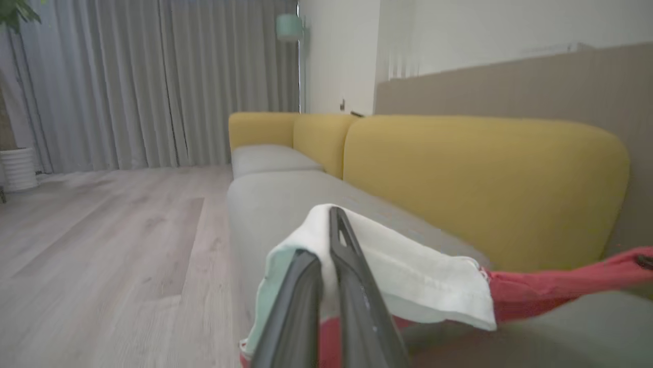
Between the spot at pixel <380, 131> and the spot at pixel <275, 62>, what's the distance, in cm? Roughly is fine. Don't use digits. -> two hundred fifty-six centimetres
Give the 3D distance separating the spot at pixel <231, 144> and the spot at pixel <372, 121>. Report lengths in cm. Roughly is fine. Don't use digits. -> one hundred seventy-five centimetres
I want to know how far the spot at pixel <231, 144> is from the camera. Report lengths in cm. Roughly is fine. Don't use digits. -> two hundred fifty-three centimetres
